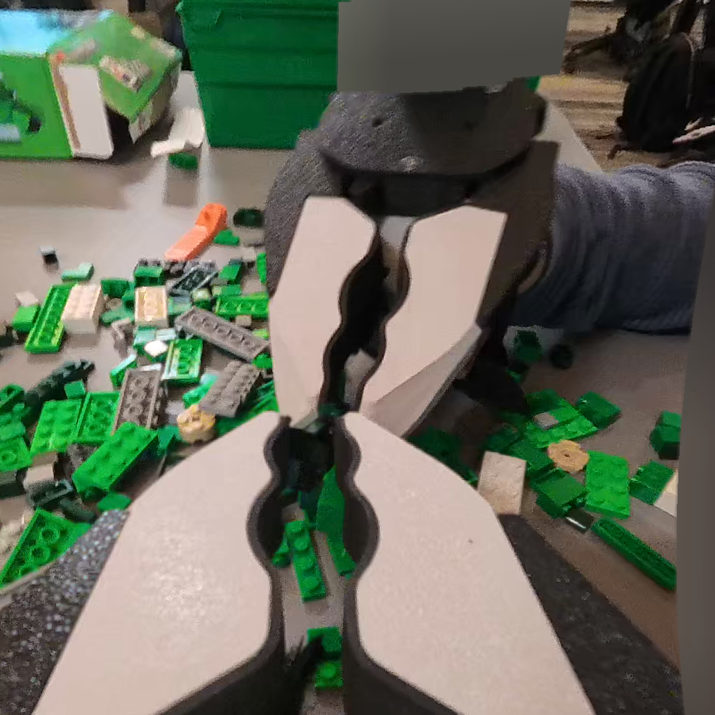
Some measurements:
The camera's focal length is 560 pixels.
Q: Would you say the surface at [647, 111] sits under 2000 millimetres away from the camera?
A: no
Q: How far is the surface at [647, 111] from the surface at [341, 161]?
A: roughly 3233 millimetres
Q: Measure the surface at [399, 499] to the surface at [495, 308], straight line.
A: roughly 87 millimetres
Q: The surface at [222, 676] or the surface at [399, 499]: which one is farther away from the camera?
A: the surface at [399, 499]
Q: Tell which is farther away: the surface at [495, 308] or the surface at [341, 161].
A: the surface at [341, 161]
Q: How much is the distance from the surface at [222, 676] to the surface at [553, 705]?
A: roughly 40 millimetres
